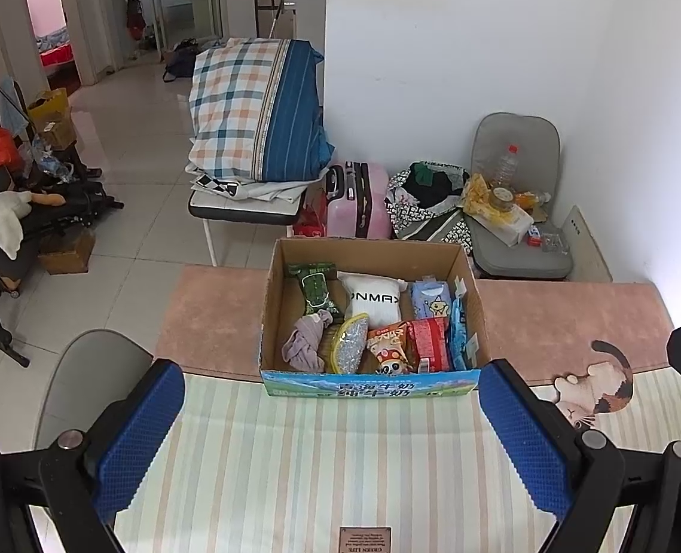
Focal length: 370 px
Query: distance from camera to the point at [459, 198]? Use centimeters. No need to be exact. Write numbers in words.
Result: one hundred thirty-three centimetres
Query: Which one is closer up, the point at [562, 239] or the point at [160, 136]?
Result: the point at [562, 239]
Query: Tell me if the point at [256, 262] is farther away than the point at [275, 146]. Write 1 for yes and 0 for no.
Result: 1
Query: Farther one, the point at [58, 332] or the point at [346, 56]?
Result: the point at [58, 332]
